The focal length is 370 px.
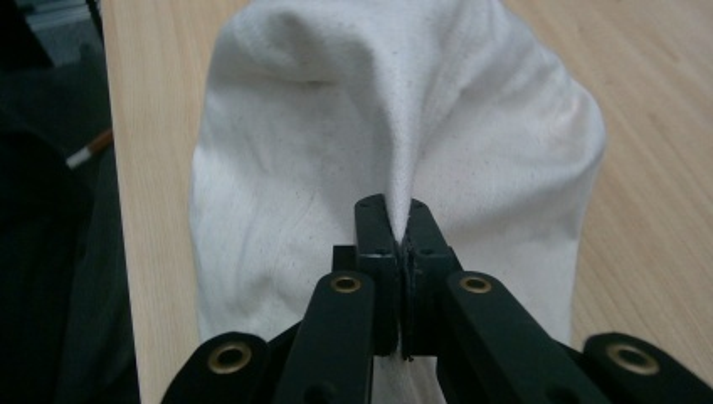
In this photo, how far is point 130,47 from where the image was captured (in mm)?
271

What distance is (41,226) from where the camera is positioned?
267mm

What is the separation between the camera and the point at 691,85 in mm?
265

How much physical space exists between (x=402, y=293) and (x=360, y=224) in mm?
21

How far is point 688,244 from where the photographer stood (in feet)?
0.70

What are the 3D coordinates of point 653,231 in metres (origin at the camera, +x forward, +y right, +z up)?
(0.216, 0.177, -0.018)

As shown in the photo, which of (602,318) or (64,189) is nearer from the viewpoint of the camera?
(602,318)

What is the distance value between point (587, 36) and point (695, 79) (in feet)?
0.26

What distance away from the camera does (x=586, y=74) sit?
0.27 meters

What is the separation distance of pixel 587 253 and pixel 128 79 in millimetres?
321

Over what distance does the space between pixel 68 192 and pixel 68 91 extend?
12.4cm

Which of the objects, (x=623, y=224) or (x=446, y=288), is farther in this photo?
(x=623, y=224)

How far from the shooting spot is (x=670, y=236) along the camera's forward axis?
214mm

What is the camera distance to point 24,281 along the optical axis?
0.25 meters

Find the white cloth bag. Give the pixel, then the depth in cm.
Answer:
(396, 127), 10.6 cm

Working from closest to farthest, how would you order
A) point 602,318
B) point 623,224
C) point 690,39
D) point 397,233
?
point 397,233
point 602,318
point 623,224
point 690,39

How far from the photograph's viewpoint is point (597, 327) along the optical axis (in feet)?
0.63

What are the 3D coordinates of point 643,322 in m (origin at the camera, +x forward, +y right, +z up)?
(0.193, 0.153, -0.064)
